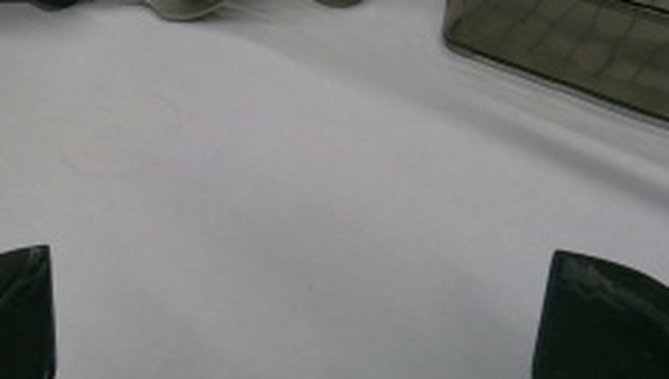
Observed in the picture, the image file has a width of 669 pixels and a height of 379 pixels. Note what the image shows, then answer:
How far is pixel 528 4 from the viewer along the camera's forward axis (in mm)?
186

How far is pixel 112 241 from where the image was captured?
0.506 feet

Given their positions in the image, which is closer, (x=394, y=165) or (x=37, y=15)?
(x=394, y=165)

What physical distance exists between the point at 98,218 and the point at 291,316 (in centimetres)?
6.2

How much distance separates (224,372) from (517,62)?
13.0 centimetres

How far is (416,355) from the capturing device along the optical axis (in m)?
0.134

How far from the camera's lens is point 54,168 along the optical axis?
0.172m

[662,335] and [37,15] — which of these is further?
[37,15]

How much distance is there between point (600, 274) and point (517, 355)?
0.054 metres

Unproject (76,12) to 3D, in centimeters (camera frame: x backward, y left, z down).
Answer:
(-22.8, 10.1, -7.0)

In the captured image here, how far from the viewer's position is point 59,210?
0.529 ft

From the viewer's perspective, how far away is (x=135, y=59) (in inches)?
8.15

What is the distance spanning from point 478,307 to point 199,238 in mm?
70

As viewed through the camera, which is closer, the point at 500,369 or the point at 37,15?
the point at 500,369

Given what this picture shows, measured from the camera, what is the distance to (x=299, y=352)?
13.4cm

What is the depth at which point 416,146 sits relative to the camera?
7.01 inches

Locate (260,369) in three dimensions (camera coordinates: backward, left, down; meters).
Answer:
(-0.131, 0.016, 0.040)

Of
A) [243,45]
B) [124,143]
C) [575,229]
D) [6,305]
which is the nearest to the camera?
[6,305]

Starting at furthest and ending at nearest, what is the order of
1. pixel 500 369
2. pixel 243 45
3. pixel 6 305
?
pixel 243 45
pixel 500 369
pixel 6 305

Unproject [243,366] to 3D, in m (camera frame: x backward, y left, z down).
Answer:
(-0.131, 0.020, 0.039)

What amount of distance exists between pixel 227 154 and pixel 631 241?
0.105 metres

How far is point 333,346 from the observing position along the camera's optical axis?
5.33 inches
